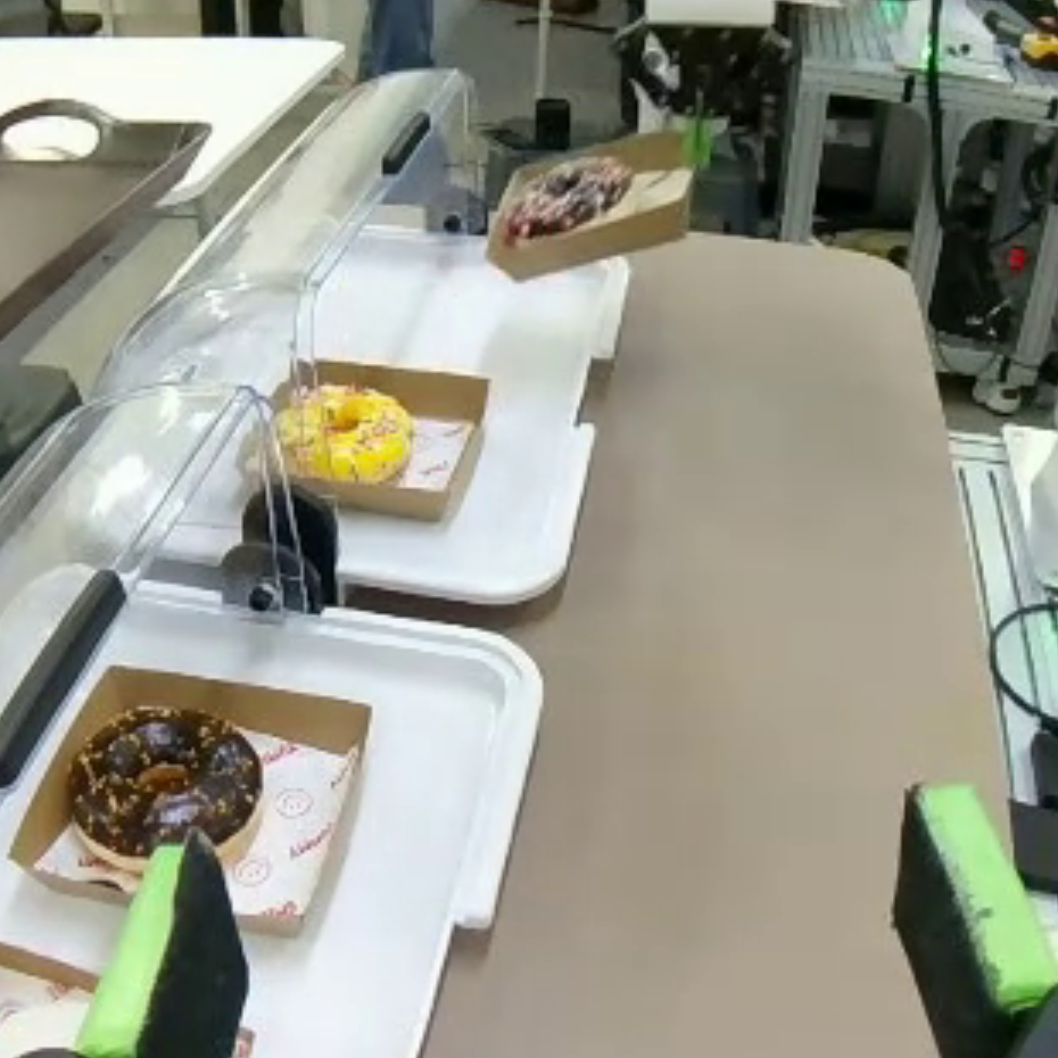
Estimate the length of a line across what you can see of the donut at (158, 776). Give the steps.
True size ~ 9.2 cm
Edge pixels: (69, 784), (261, 784)
Apparent size = 261 - 69 = 192 px
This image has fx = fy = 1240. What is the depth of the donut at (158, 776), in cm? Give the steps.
Depth = focal length * true size / apparent size = 1240 * 9.2 / 192 = 59.4 cm
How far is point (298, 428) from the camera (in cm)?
78.7
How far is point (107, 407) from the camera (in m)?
0.570
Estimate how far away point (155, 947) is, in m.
0.131
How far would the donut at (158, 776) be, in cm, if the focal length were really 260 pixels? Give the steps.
Depth = focal length * true size / apparent size = 260 * 9.2 / 192 = 12.5 cm
